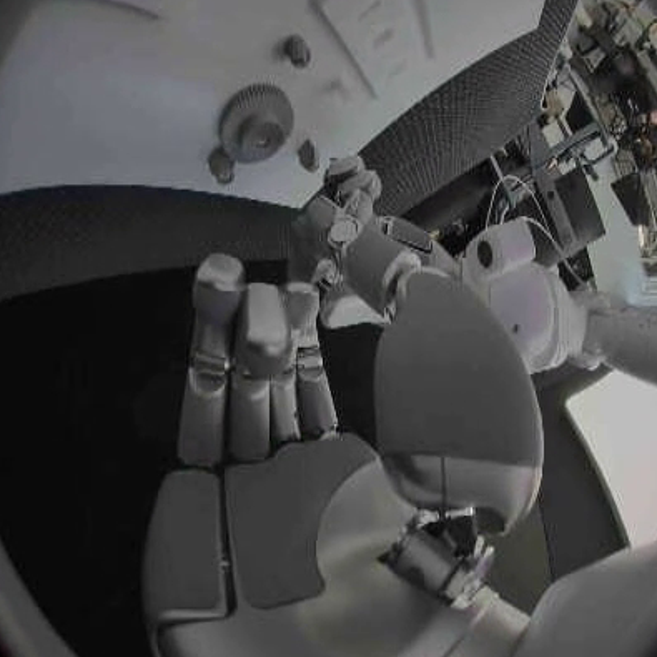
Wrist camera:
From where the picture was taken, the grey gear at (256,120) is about 12.9cm away.
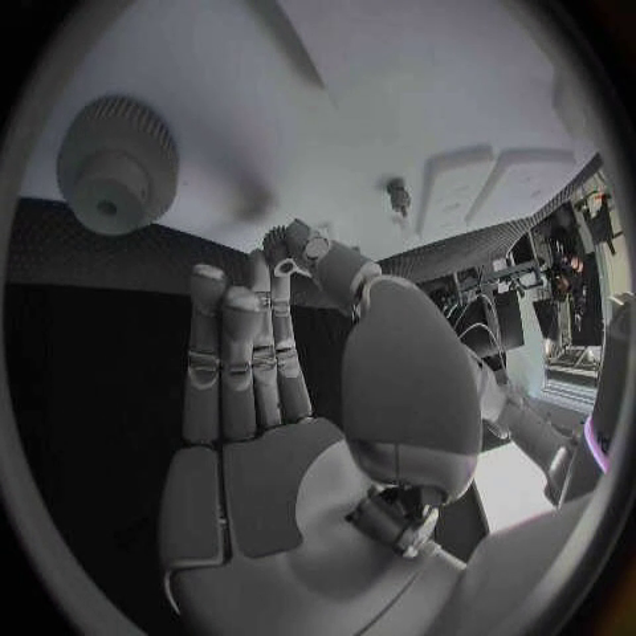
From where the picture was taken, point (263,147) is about 6.9cm away.
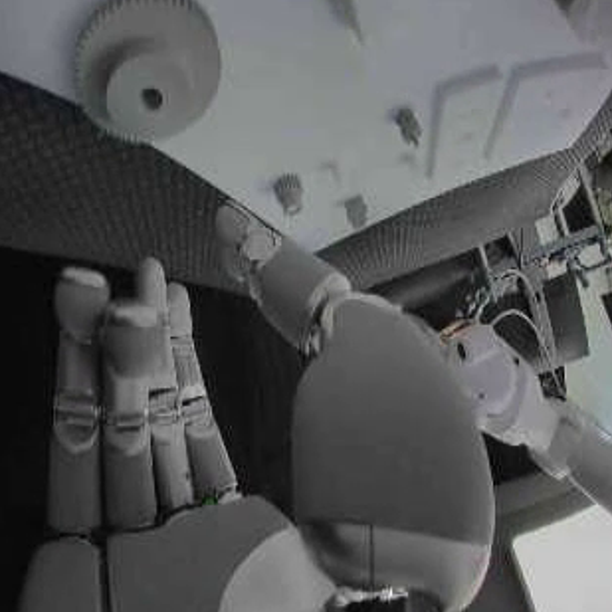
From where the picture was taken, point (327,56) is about 11.9cm away.
